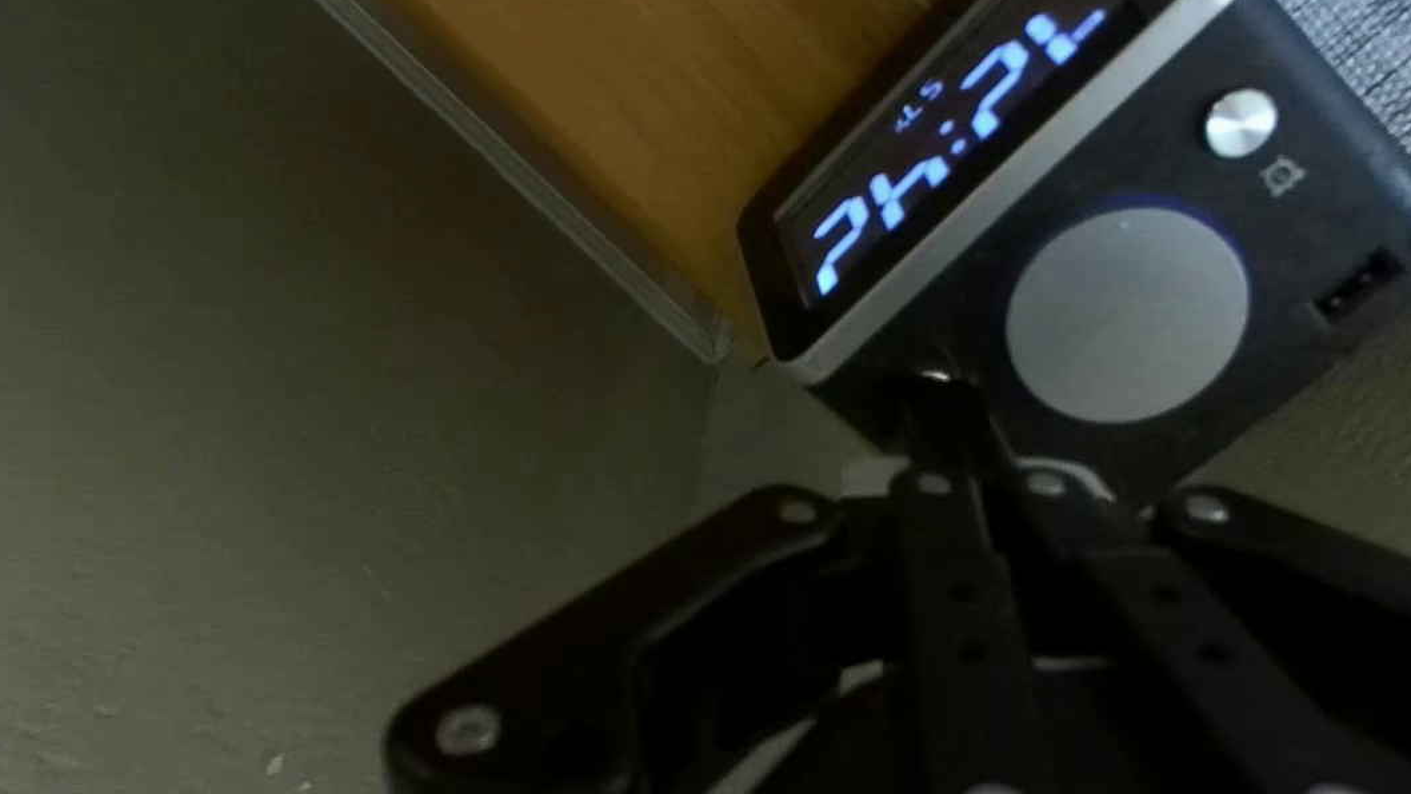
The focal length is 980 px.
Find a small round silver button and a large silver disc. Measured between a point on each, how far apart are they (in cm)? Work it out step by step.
Small round silver button: pixel (1240, 122), depth ≈ 15.0 cm
Large silver disc: pixel (1128, 314), depth ≈ 16.2 cm
Difference across the image ≈ 3.2 cm
Depth difference = 16.2 - 15.0 = 1.2 cm
Straight-line distance = sqrt(difference across the image^2 + depth difference^2) = sqrt(3.2^2 + 1.2^2) = 3.4 cm
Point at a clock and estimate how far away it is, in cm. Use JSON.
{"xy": [1122, 166], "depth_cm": 15.5}
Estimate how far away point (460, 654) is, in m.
0.44
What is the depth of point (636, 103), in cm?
21.9
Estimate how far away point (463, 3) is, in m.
0.21
